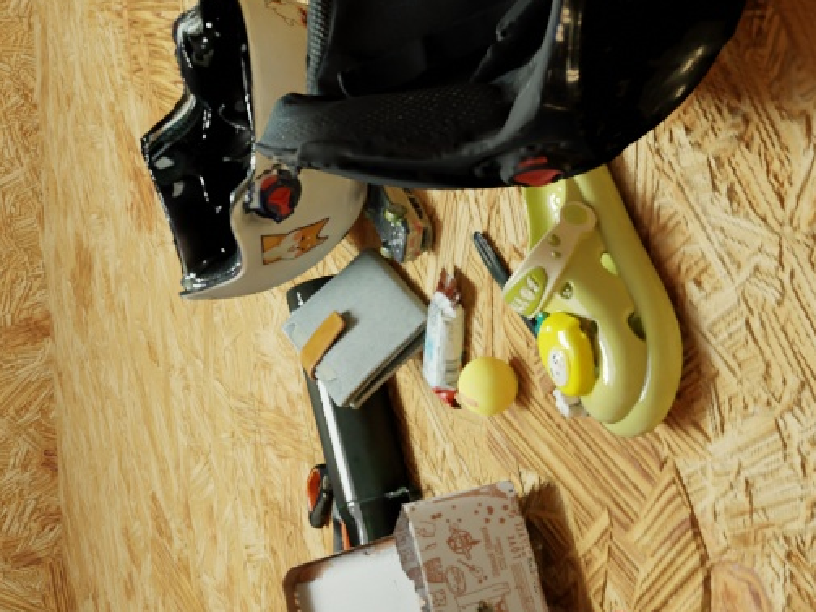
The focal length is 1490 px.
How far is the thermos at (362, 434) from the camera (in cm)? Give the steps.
Edge pixels: (331, 277), (360, 544)
Real span parallel to the image plane ≈ 22.5 cm
Span in pixels = √((360 − 331)² + (544 − 277)²) = 269 px
Depth = focal length × real span ÷ span in pixels = 1490 × 22.5 ÷ 269 = 124.6 cm
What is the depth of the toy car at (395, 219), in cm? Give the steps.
Edge pixels: (371, 185), (409, 261)
Real span parallel to the image plane ≈ 6.4 cm
Span in pixels = √((409 − 371)² + (261 − 185)²) = 85 px
Depth = focal length × real span ÷ span in pixels = 1490 × 6.4 ÷ 85 = 112.2 cm
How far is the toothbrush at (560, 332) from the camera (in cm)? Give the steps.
Edge pixels: (481, 231), (575, 415)
Real span parallel to the image plane ≈ 13.6 cm
Span in pixels = √((575 − 481)² + (415 − 231)²) = 207 px
Depth = focal length × real span ÷ span in pixels = 1490 × 13.6 ÷ 207 = 97.9 cm
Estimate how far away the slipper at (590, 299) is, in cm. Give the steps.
Edge pixels: (533, 187), (650, 431)
Real span parallel to the image plane ≈ 15.3 cm
Span in pixels = √((650 − 533)² + (431 − 187)²) = 271 px
Depth = focal length × real span ÷ span in pixels = 1490 × 15.3 ÷ 271 = 84.1 cm
